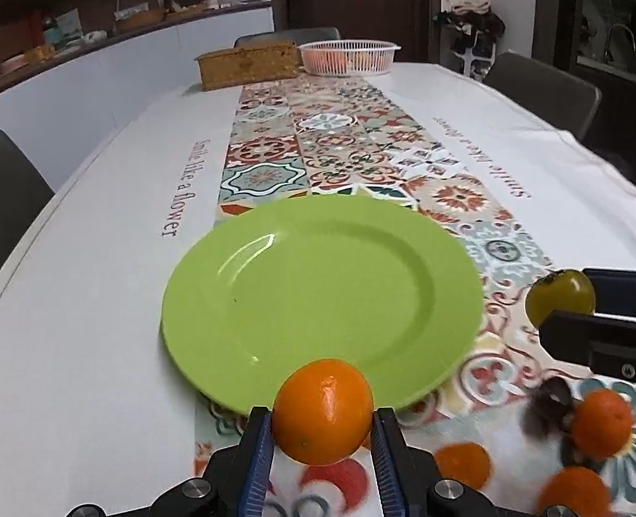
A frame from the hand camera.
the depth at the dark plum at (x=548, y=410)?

about 16.5 cm

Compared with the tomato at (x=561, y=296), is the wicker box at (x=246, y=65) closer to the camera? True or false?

false

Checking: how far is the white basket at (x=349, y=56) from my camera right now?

about 86.7 cm

